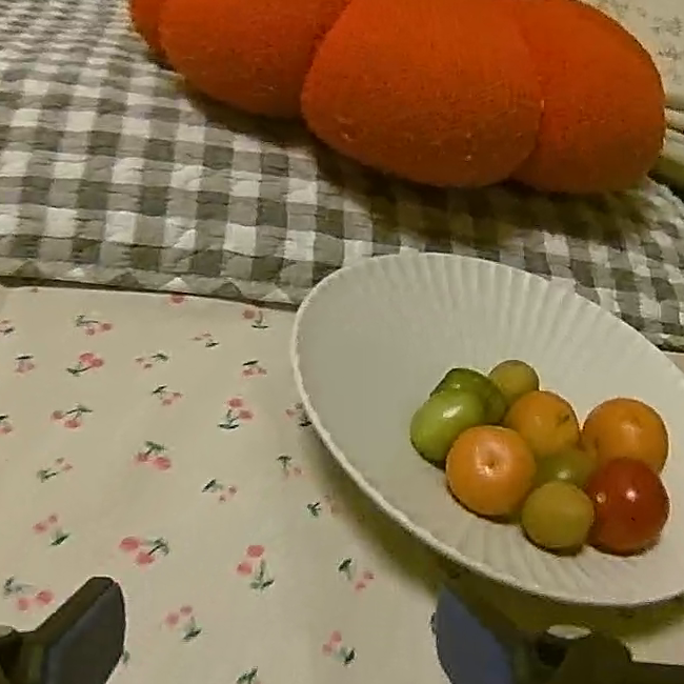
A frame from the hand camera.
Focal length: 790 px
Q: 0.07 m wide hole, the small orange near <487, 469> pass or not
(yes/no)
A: Yes
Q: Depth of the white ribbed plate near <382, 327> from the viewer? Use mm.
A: It's about 365 mm away.
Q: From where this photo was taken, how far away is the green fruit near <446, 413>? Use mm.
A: Depth: 318 mm.
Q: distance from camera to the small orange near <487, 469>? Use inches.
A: Somewhere near 11.5 in.
